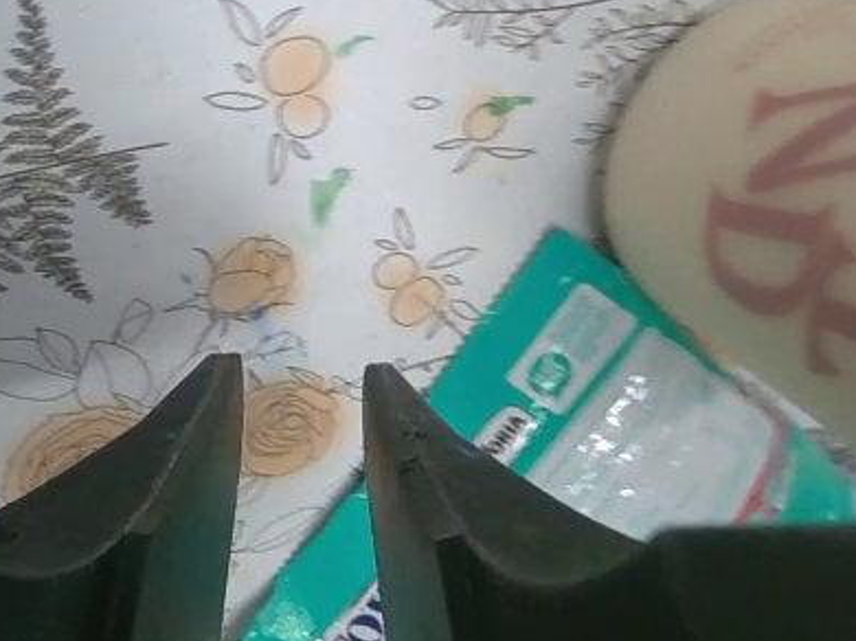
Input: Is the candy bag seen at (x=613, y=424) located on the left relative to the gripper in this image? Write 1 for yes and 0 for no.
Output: 0
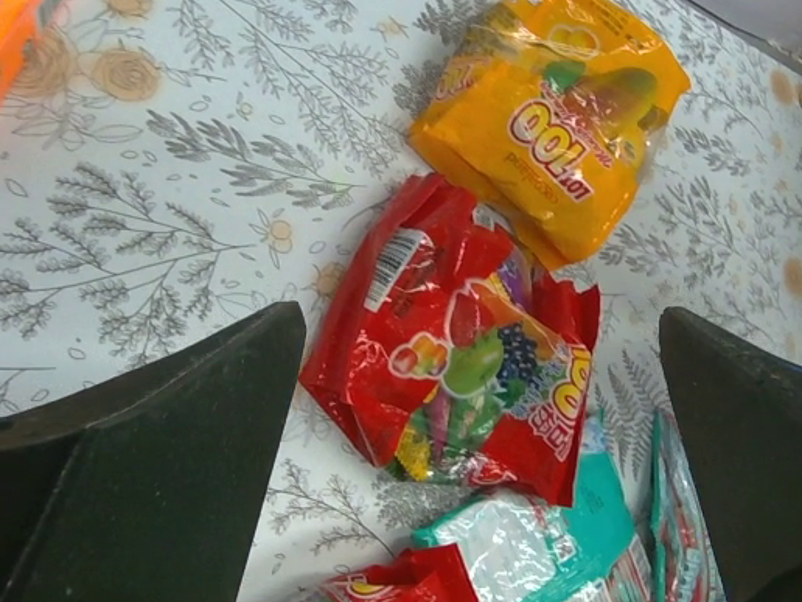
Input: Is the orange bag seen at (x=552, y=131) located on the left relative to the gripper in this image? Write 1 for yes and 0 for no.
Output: 0
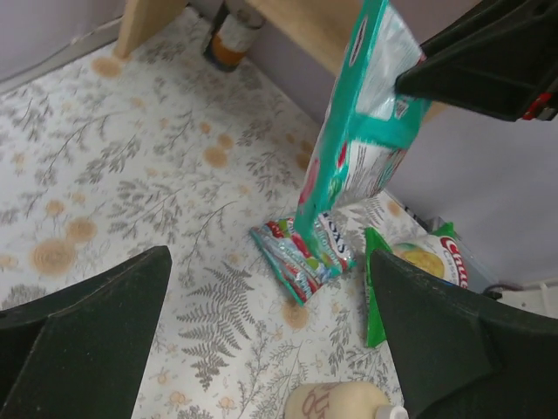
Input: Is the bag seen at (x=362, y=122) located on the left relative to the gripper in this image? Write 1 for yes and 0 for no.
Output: 0
